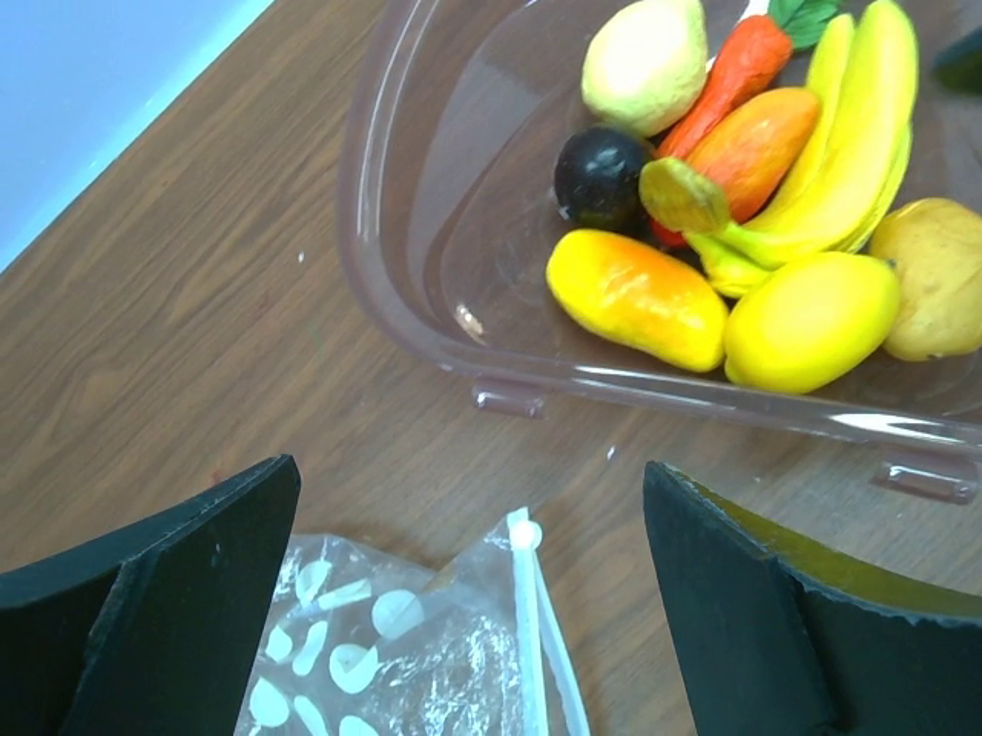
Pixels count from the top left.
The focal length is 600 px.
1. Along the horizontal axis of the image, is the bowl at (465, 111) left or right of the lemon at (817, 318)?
Left
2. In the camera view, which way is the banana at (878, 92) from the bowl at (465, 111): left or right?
Right
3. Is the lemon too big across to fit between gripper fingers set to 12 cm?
No
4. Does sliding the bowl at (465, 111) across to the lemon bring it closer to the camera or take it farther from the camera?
Closer
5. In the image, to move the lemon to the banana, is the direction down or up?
Up
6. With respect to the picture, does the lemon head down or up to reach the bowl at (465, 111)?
Up
